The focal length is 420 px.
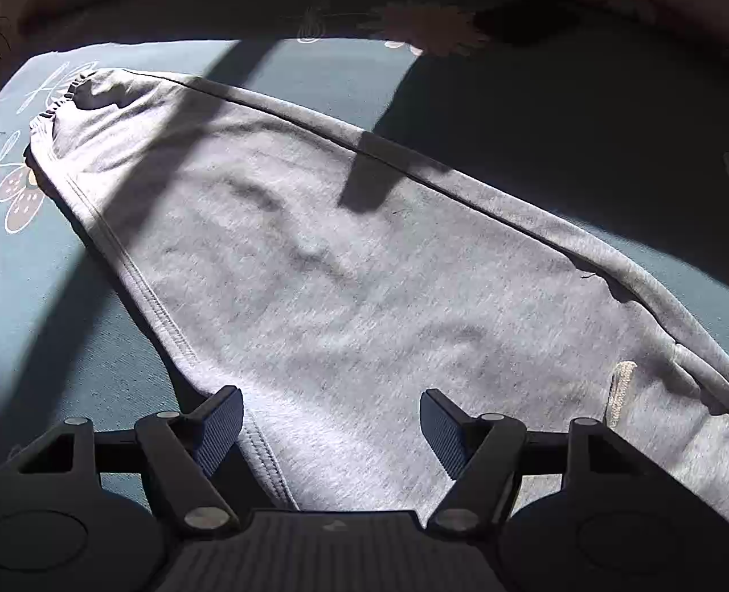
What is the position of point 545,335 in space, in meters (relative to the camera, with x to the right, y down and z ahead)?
(0.110, 0.024, 0.244)

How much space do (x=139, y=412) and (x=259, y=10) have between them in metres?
0.509

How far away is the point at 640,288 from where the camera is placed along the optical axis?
9.12 inches

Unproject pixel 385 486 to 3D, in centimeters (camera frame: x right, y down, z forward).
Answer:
(1.2, 10.1, 21.2)

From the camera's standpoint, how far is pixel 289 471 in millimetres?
209

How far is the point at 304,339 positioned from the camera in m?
0.256

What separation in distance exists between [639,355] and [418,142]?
8.82 inches

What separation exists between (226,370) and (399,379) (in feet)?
0.344

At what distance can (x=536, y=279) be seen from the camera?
0.260 m

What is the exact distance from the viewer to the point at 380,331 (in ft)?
0.837

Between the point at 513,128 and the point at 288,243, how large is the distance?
0.208m

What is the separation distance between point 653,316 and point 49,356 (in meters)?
0.427

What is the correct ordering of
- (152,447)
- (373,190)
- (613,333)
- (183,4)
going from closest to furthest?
(152,447) < (613,333) < (373,190) < (183,4)

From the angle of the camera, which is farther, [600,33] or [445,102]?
[600,33]

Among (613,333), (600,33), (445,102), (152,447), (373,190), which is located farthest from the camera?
(600,33)

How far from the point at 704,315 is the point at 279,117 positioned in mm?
376

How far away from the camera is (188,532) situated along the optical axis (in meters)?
0.055

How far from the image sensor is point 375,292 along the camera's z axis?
0.267m

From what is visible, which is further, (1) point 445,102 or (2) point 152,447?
(1) point 445,102

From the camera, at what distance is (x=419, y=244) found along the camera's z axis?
28.0 centimetres

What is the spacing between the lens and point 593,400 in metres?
0.217

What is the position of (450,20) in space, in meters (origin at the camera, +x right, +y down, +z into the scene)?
(0.103, -0.317, 0.416)

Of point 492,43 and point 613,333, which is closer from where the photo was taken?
point 613,333
